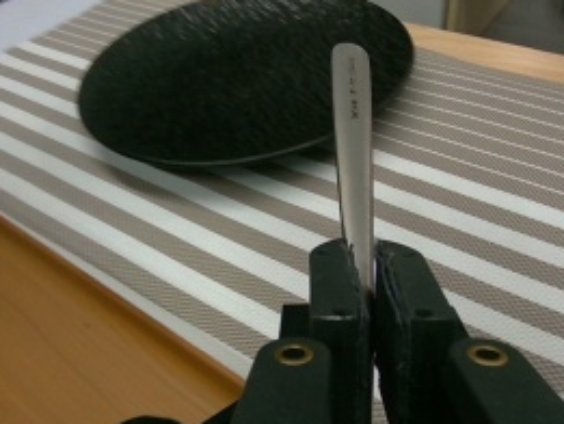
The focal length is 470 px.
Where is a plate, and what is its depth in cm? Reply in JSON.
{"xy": [206, 89], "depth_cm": 30.0}
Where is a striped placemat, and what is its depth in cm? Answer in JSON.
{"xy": [511, 152], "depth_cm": 24.9}
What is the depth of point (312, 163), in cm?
25.6
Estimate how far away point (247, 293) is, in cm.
20.3
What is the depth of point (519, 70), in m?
0.331
